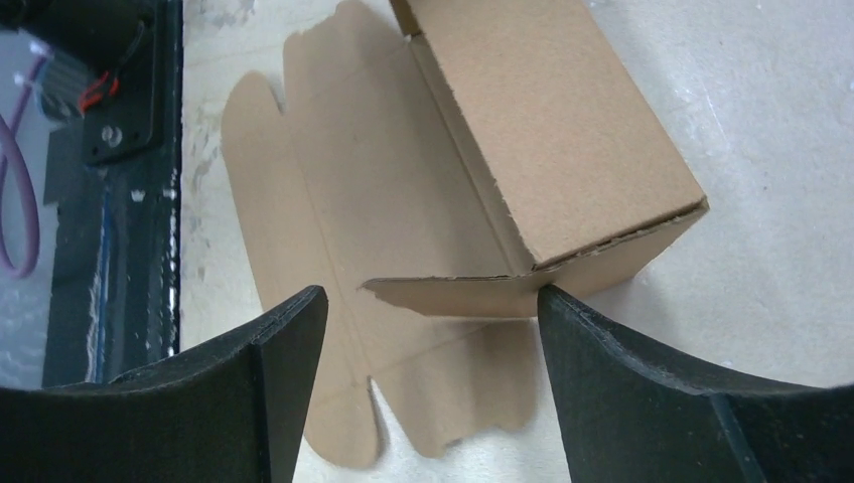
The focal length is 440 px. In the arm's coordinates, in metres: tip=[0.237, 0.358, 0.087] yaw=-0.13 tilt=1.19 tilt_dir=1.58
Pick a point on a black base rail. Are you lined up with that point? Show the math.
Black base rail: at (111, 151)
Going straight down, the gripper lands at: (474, 313)
Gap right in the image ≈ -0.270 m
Gap up in the image ≈ 0.129 m
Image right, in the arm's axes = (cos(yaw), sin(yaw)) = (cos(-0.13), sin(-0.13)) = (0.992, -0.130)
Image up, in the arm's axes = (-sin(yaw), cos(yaw)) = (0.130, 0.992)
Move = gap right × image right + gap up × image up = -0.270 × (0.992, -0.130) + 0.129 × (0.130, 0.992) = (-0.251, 0.163) m
Target = tip + move = (0.237, 0.358) + (-0.251, 0.163) = (-0.014, 0.521) m
Length of the move = √((-0.251)² + 0.163²) = 0.299 m
Lined up (within 0.02 m)? 0.299 ≥ 0.02, so no
